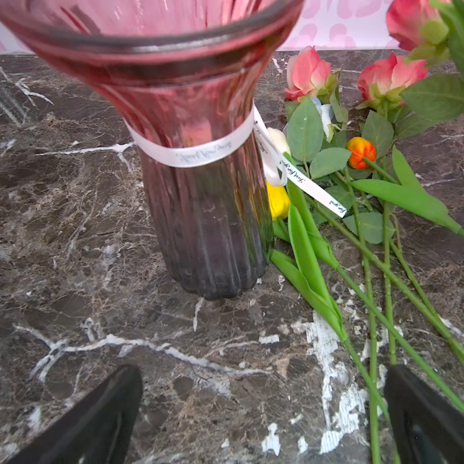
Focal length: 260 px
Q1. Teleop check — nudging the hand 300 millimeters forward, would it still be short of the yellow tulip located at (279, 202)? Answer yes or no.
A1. no

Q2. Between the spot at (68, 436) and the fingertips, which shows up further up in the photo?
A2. the fingertips

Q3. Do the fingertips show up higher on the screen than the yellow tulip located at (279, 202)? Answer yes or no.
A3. no

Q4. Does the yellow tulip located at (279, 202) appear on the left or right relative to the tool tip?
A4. right

